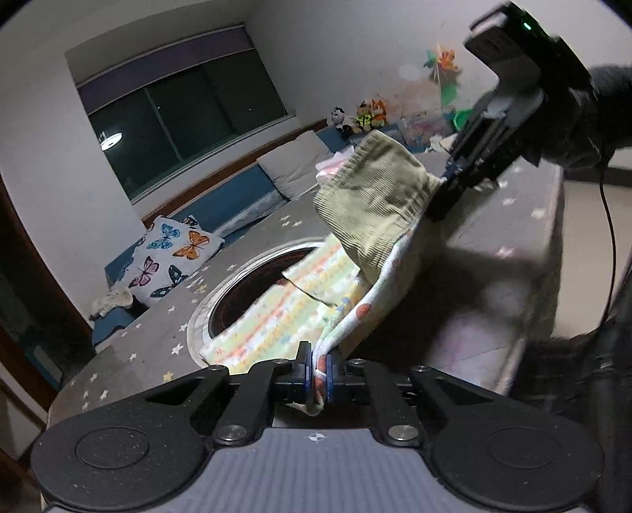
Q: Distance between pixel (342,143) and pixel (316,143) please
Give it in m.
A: 0.347
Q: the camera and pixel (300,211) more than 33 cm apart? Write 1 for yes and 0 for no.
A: 1
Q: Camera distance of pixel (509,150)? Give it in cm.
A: 16.6
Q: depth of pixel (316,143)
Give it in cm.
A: 226.2
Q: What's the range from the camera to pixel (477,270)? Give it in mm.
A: 296
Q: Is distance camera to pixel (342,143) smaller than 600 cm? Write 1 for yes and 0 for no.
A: 1
